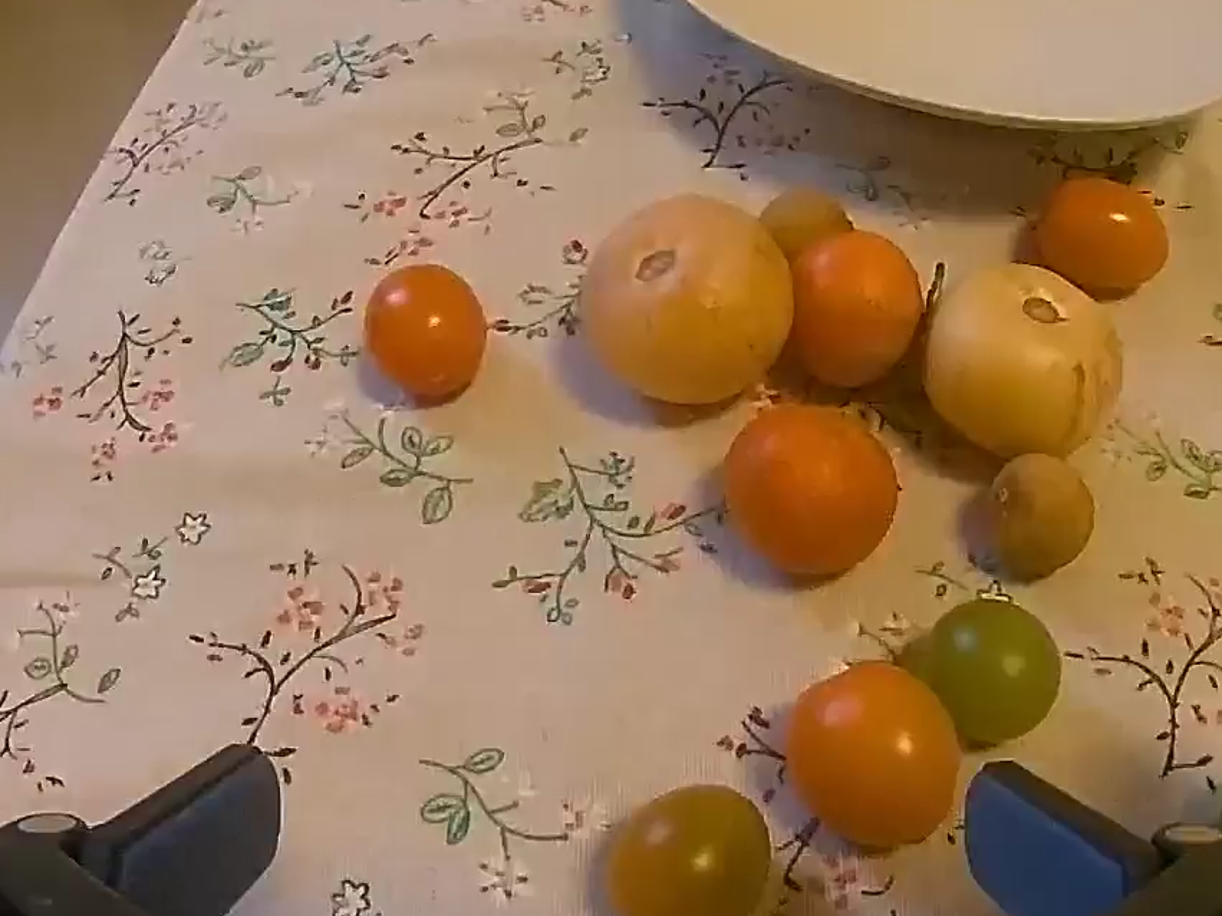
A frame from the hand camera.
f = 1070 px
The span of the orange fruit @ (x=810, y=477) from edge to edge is 0.038 m.
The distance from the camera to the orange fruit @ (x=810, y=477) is 0.221 m.
